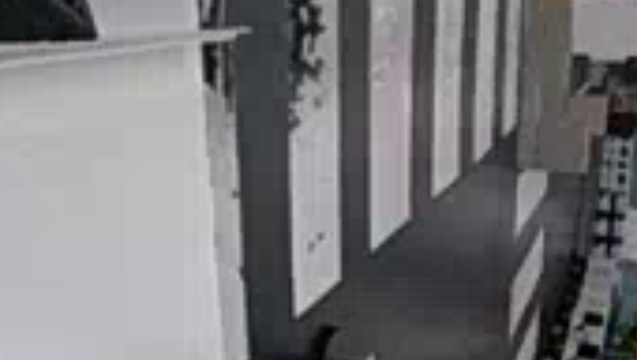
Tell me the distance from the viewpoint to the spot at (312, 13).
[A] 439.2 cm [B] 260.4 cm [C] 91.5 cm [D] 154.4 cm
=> [B] 260.4 cm
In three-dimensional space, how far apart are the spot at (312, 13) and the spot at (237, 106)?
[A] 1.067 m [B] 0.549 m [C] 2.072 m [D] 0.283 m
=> [B] 0.549 m
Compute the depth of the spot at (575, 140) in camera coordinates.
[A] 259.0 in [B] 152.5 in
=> [A] 259.0 in
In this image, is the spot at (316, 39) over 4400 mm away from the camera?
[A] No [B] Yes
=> [A] No
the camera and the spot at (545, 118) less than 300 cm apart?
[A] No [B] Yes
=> [A] No
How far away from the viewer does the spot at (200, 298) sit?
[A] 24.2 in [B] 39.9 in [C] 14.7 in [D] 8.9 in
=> [A] 24.2 in
